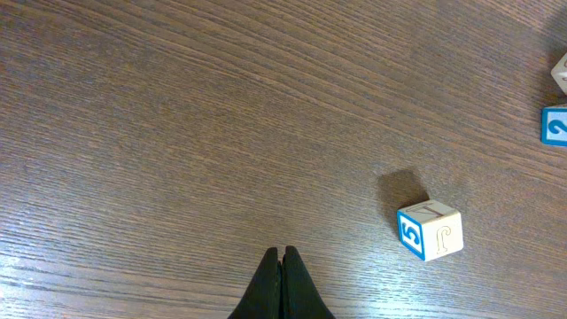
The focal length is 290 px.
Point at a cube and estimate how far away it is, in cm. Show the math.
Pixel: (430, 225)
Edge pixels: (401, 238), (460, 221)
Apparent size = sqrt((460 - 401)^2 + (238 - 221)^2) = 61 px
True size: about 4.3 cm
Distance from the camera = focal length * true size / apparent size = 290 * 4.3 / 61 = 20.4 cm
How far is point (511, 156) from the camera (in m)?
0.233
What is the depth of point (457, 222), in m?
0.197
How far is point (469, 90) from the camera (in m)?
0.216
